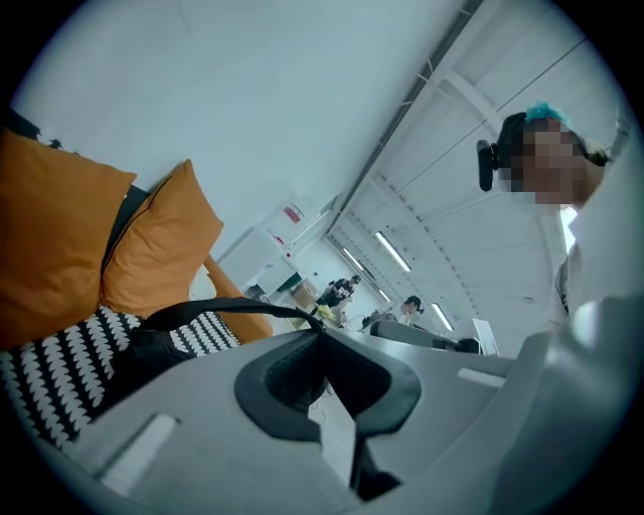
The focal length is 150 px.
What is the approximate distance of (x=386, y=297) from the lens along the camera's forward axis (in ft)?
17.873

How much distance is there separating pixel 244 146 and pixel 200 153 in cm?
20.4

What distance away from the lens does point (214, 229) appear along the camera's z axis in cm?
62.3

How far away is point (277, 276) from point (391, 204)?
2314mm

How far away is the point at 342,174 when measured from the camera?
76.32 inches

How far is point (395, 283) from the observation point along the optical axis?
17.124ft

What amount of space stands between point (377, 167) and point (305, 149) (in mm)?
1712

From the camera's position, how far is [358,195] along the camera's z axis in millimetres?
3221

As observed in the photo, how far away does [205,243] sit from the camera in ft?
1.910

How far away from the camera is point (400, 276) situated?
15.370ft

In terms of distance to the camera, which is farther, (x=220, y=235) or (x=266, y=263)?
(x=266, y=263)

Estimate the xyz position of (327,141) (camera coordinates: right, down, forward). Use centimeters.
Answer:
(2.5, -87.3, 101.8)

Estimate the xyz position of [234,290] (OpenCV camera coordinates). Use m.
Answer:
(-0.501, 0.208, 0.763)

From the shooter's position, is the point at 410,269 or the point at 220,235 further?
the point at 410,269

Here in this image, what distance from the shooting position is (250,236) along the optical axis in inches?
48.37

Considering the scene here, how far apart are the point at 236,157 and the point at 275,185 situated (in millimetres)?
452
